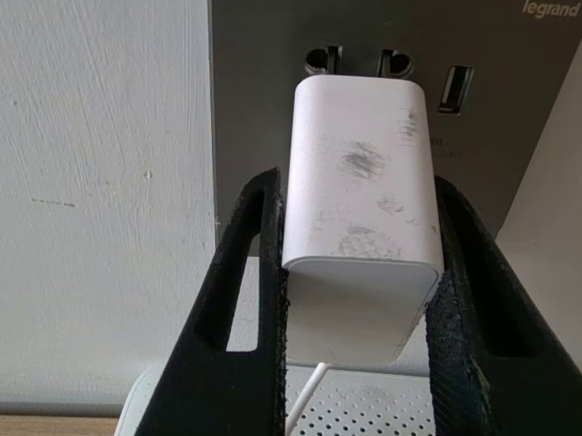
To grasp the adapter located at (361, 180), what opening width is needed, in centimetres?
~2.9 centimetres.

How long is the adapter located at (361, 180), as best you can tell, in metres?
~0.067 metres.

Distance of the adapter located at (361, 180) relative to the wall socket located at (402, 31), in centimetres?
~4.2 centimetres.

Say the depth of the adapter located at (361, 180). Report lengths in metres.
~0.108 metres.

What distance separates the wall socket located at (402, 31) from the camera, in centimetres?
~12.6 centimetres.

